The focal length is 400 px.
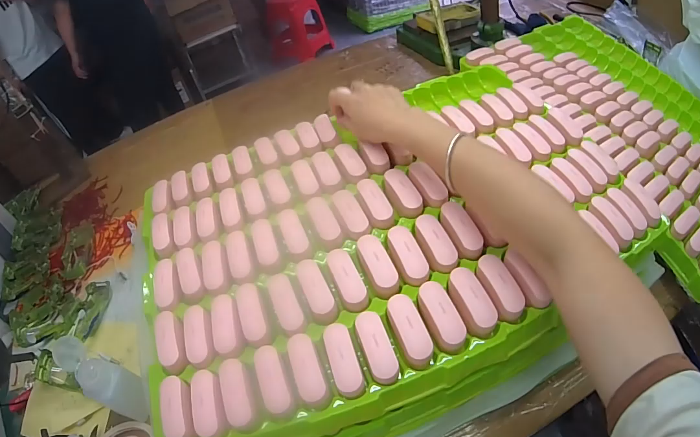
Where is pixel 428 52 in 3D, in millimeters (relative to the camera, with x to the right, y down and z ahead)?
(188, -368, 832)

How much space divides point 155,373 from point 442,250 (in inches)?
11.72

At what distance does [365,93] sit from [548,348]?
34.6 cm

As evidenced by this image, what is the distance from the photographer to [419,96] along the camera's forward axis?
0.574m

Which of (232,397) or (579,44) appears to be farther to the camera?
(579,44)

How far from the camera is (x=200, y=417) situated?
28.9cm

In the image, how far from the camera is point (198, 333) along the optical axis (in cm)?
34.5

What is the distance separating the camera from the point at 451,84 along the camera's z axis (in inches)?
22.82

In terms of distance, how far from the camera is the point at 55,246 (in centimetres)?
62.1

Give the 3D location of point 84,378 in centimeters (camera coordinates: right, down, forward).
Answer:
(-28.4, 18.1, 34.2)

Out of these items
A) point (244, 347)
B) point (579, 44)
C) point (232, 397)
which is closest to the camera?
point (232, 397)

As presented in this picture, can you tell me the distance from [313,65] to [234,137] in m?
0.303

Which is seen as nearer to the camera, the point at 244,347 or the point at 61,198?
the point at 244,347

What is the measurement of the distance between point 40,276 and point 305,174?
0.547 m

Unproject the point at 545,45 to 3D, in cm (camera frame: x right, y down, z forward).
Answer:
(41.2, -34.2, 68.9)

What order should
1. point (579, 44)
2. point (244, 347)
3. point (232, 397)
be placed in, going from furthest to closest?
point (579, 44) → point (244, 347) → point (232, 397)

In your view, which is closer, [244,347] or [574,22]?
[244,347]

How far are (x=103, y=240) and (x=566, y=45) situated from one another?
0.995 m

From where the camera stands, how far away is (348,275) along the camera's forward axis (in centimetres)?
36.1

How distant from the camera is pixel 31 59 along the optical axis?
162.7cm

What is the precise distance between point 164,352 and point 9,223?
0.656 m

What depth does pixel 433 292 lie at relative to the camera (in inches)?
13.25

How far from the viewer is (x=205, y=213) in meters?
0.448
